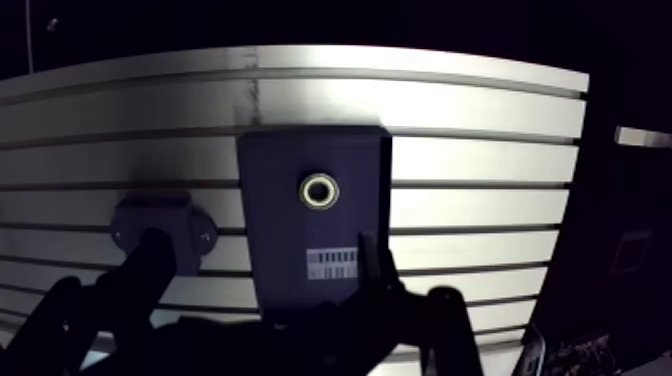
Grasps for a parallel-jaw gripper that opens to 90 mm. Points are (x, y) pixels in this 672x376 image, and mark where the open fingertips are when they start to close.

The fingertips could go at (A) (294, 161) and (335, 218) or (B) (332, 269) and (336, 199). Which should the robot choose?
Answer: A

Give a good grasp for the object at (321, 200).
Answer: [[288, 189], [349, 187]]

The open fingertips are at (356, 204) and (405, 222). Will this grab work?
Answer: Yes

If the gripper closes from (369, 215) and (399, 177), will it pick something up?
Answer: No

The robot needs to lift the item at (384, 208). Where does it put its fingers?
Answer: [[369, 201], [398, 200]]

